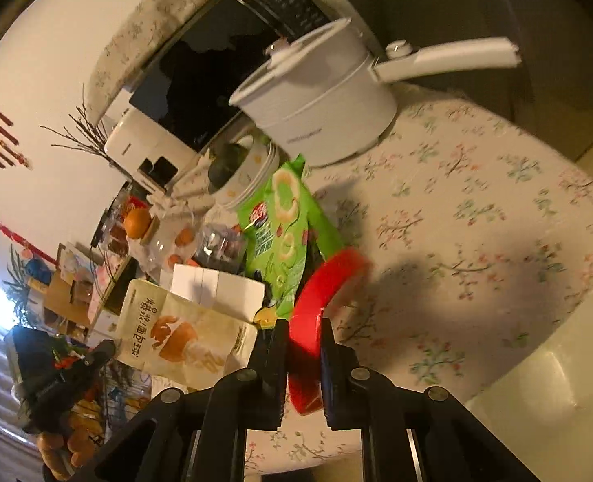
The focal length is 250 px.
What's the depth of pixel (188, 421) in this frame? -> approx. 5.8 centimeters
Report the depth value at pixel (268, 449). -> approx. 20.0 centimeters
Of the two, pixel (353, 385) and pixel (342, 59), which is closest to the camera? -> pixel (353, 385)
How far is pixel (360, 413) from me, looking through this camera? -> approx. 5.9 centimeters
is pixel (162, 168) nearer to camera compared to pixel (275, 187)
Yes or no? -> no
What's the 3D distance pixel (360, 413) to pixel (275, 187)? -> approx. 25.7 centimeters
